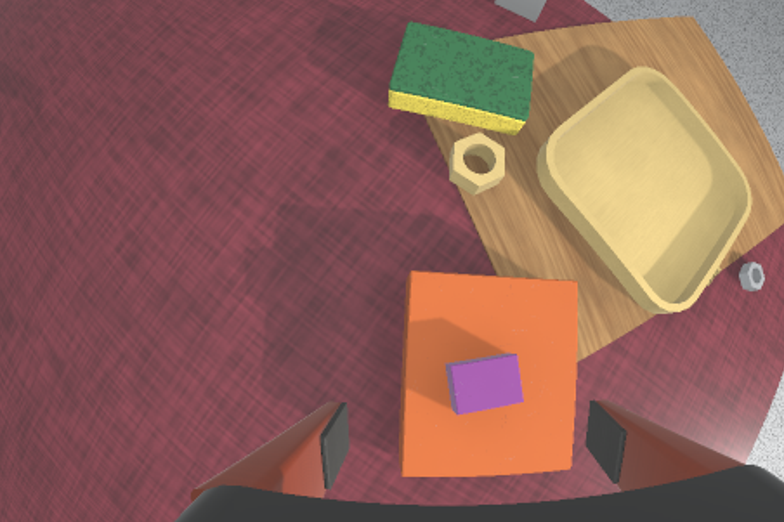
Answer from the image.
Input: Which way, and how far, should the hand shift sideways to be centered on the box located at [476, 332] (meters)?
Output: 0.012 m right, approximately.
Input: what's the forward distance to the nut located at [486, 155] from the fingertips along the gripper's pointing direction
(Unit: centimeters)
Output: Around 19.1 cm forward.
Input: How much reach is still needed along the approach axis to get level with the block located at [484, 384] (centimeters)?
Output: 10.3 cm forward.
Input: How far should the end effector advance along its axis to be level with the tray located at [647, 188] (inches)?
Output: 8.5 in or so.
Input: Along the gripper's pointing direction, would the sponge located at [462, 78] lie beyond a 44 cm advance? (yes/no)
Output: No.
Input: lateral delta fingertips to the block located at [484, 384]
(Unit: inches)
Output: Should be 0.6 in right.
